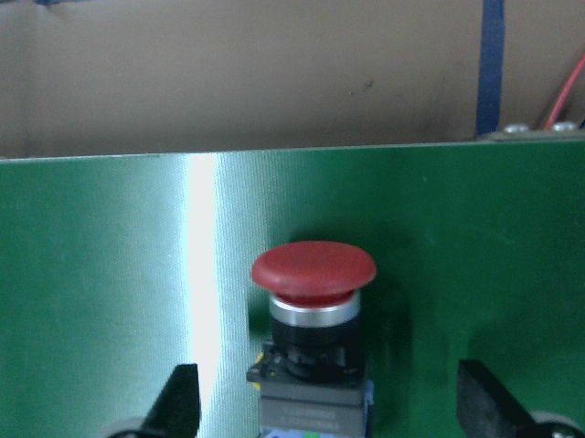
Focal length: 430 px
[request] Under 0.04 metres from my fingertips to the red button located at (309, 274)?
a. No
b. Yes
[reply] a.
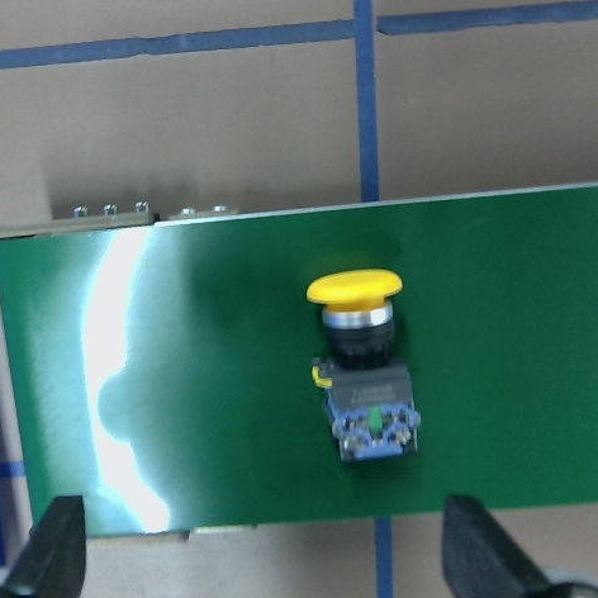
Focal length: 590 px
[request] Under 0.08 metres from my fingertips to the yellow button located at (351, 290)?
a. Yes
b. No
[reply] b.
